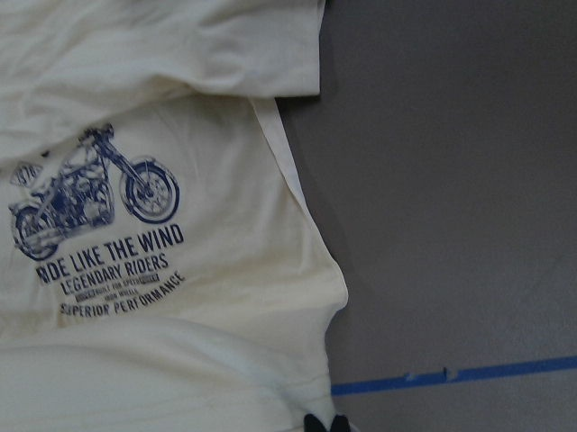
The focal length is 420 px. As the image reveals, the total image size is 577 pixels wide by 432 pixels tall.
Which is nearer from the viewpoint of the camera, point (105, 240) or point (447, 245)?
point (447, 245)

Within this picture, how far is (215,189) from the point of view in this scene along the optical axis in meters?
0.32

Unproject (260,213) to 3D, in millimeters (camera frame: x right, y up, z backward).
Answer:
(-23, 1, -321)

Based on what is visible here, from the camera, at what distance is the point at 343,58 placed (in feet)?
0.93

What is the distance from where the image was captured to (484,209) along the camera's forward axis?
0.29 metres

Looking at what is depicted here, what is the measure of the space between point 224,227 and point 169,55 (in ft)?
0.44

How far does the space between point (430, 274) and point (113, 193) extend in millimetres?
259

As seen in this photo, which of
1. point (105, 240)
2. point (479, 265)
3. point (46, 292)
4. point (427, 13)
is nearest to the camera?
point (427, 13)

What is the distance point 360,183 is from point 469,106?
8.7 cm

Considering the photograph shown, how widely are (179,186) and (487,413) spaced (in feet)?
0.98

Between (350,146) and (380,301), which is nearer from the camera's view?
(350,146)

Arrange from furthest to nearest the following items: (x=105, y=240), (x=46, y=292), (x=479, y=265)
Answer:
(x=46, y=292), (x=105, y=240), (x=479, y=265)

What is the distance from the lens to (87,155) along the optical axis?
341mm

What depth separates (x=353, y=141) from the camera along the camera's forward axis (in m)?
0.29

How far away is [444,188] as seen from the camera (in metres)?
0.29

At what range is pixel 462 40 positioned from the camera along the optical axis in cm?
26.5

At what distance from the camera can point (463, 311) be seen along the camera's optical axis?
30.7cm

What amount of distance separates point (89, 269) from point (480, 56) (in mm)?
347

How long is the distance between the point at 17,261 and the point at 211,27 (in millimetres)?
274

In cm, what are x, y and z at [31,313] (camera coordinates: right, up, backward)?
(-24.3, -9.3, -39.0)

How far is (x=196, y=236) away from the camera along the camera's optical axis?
13.26 inches

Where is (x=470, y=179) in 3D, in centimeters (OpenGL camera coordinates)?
(12.3, 2.4, -28.5)

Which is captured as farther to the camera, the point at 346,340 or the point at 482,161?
the point at 346,340
